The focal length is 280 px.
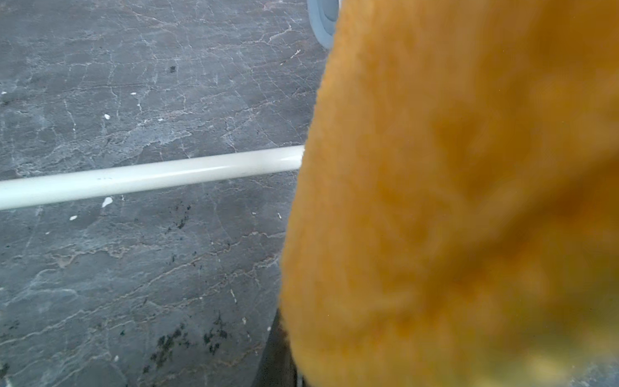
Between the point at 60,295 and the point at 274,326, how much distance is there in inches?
4.20

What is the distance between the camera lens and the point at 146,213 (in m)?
0.15

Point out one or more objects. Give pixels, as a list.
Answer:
- orange fuzzy insole [508, 180]

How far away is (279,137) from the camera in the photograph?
194 millimetres

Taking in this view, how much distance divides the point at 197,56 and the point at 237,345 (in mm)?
218

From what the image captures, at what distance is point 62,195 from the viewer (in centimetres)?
13.3

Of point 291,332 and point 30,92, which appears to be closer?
point 291,332

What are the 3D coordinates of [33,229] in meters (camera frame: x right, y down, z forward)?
(-0.140, 0.017, 0.140)

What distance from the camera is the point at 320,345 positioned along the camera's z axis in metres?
0.08

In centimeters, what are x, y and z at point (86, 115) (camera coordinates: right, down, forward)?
(-15.5, -5.1, 18.5)

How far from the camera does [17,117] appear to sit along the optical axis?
177 millimetres

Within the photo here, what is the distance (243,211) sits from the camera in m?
0.16

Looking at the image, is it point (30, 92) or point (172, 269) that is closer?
point (172, 269)

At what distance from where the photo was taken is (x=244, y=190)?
6.53 inches

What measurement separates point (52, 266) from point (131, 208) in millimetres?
39

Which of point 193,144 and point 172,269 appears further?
point 193,144

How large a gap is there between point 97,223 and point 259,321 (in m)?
0.10

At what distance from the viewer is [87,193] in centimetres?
13.7
